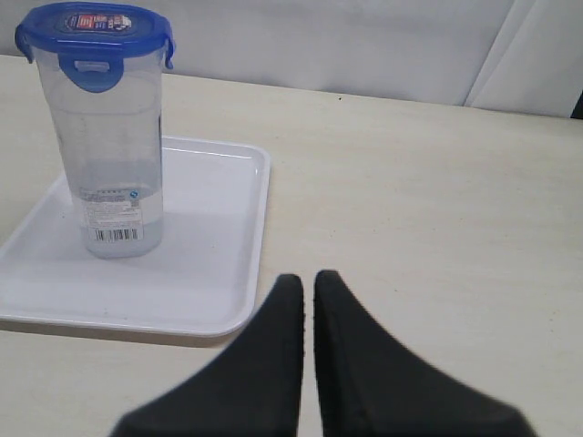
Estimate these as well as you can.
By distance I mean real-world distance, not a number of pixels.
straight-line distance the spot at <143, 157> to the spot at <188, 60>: 41 centimeters
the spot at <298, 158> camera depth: 53 centimeters
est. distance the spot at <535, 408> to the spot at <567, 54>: 55 centimeters
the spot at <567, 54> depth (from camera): 66 centimeters
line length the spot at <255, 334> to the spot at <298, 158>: 45 centimeters
